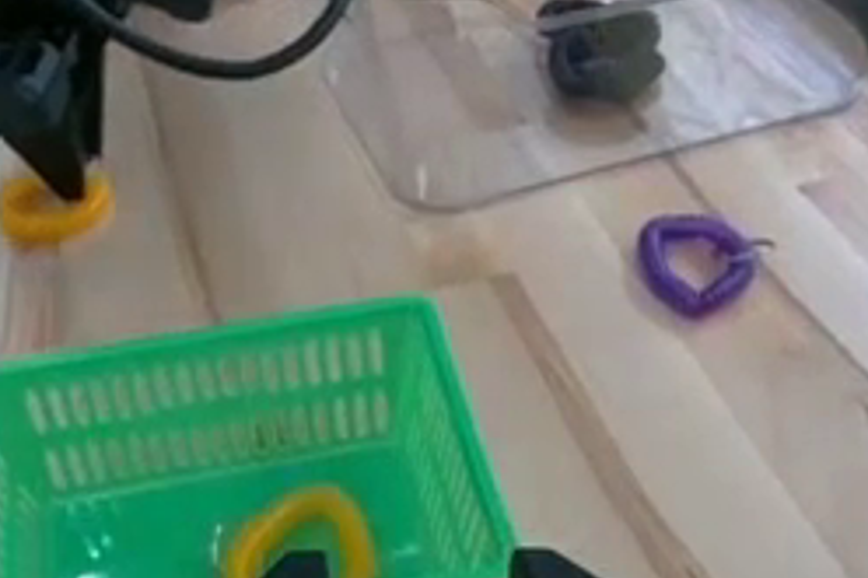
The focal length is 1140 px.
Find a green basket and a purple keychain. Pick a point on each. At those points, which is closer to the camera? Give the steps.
Green basket: at (134, 443), depth ≈ 38.3 cm
Purple keychain: at (670, 229), depth ≈ 46.4 cm
Comparison: 38.3 < 46.4
Closer to the camera: green basket
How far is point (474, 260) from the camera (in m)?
0.467
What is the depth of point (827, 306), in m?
0.433
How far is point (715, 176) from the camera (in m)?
0.493
